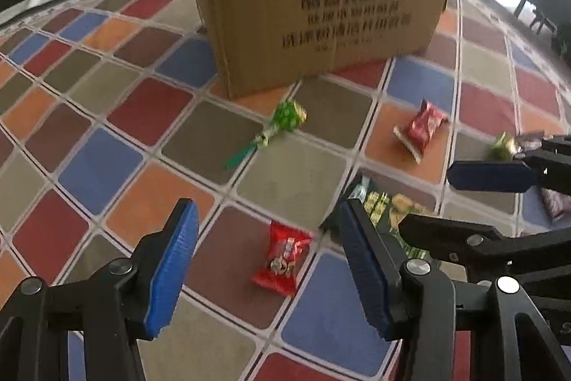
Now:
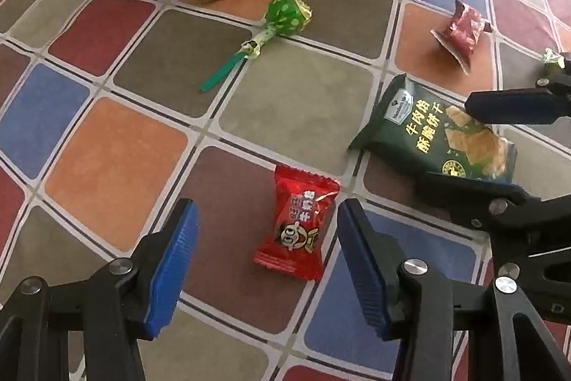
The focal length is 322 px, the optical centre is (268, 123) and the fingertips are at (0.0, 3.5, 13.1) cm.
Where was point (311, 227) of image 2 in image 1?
[290, 260]
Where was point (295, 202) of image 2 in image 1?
[281, 244]
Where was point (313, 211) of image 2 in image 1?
[292, 251]
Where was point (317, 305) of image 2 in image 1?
[291, 312]
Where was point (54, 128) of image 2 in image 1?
[114, 180]
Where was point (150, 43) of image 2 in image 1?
[189, 126]
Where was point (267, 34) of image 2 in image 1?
[273, 131]
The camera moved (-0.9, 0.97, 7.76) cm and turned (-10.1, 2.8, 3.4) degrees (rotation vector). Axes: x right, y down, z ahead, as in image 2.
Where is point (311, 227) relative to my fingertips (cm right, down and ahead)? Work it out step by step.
In image 1: (290, 260)
Lens distortion: small
Corrected for the turn = (290, 260) rotated by (10.1, -2.8, -3.4) degrees = (279, 196)
Parallax in x = 279 - 311 = -32 px
Pixels from centre = 279 - 268 = 11 px
Depth = (focal length · move right - pixels from centre · move ahead) / parallax = (322 · (-0.9) - 11 · 7.76) / (-32) = (-289.8 - 85.36) / (-32) = -375.16 / (-32) = 11.7 cm
Right of the camera = (x - centre x) · depth / focal length = (311 - 268) · 11.7 / 322 = 1.6 cm
Down from the camera = (y - centre y) · depth / focal length = (227 - 123) · 11.7 / 322 = 3.8 cm
From the fingertips = (right, down, depth) - fingertips = (1.6, 3.8, 11.7) - (0.0, 3.5, 13.1) = (1.6, 0.3, -1.4) cm
Between the fingers? yes
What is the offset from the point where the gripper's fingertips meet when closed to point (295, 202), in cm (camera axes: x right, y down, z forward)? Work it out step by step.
In image 1: (281, 244)
Lens distortion: small
Corrected for the turn = (281, 244) rotated by (10.1, -2.8, -3.4) degrees = (270, 182)
Parallax in x = 270 - 295 = -25 px
Pixels from centre = 270 - 268 = 2 px
Depth = (focal length · move right - pixels from centre · move ahead) / parallax = (322 · (-0.9) - 2 · 7.76) / (-25) = (-289.8 - 15.52) / (-25) = -305.32 / (-25) = 12.2 cm
Right of the camera = (x - centre x) · depth / focal length = (295 - 268) · 12.2 / 322 = 1.0 cm
Down from the camera = (y - centre y) · depth / focal length = (202 - 123) · 12.2 / 322 = 3.0 cm
From the fingertips = (right, down, depth) - fingertips = (1.0, 3.0, 12.2) - (0.0, 3.5, 13.1) = (1.0, -0.5, -0.9) cm
Between the fingers? yes
